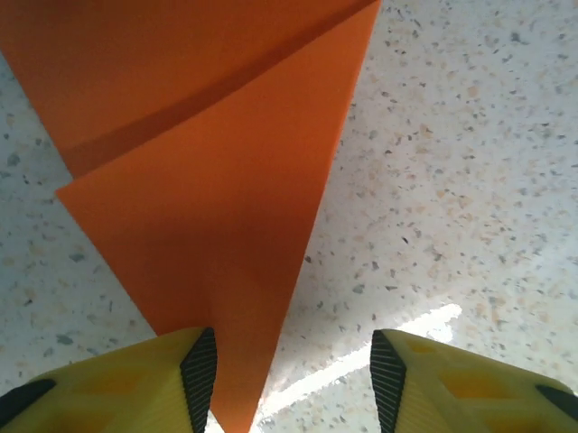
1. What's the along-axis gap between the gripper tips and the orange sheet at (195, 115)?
Roughly 2 in ahead of the tips.
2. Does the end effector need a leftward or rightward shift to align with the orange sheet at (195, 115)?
Left, judging by the image.
